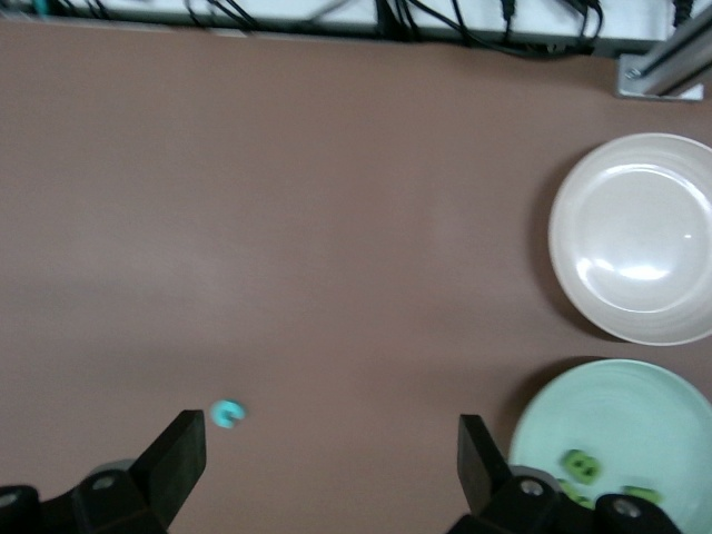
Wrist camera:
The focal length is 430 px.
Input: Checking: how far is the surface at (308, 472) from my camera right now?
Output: 0.413 m.
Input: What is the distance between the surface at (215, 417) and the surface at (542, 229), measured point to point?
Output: 0.365 m.
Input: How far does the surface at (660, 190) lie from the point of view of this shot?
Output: 0.417 m.
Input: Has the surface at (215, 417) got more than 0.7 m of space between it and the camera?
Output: No.
